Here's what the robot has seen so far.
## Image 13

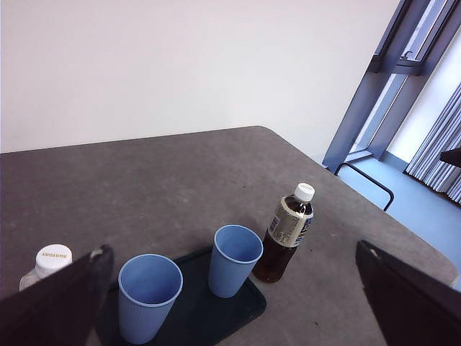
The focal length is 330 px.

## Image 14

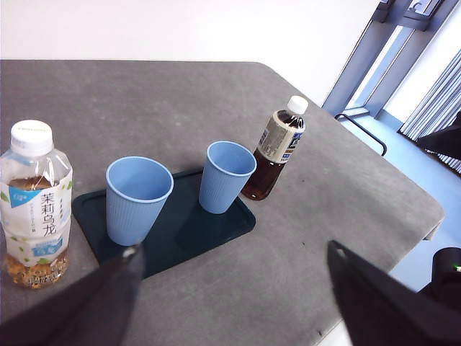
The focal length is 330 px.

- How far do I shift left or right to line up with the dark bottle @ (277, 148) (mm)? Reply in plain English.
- Should be 70 mm right.
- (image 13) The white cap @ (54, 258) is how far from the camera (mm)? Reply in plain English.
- 305 mm.
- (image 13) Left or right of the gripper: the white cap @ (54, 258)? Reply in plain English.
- The answer is left.
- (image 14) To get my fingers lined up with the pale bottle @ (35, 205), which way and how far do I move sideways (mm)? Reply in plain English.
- Looks like 185 mm left.
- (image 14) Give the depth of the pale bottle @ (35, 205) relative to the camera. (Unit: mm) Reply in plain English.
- 303 mm from the camera.
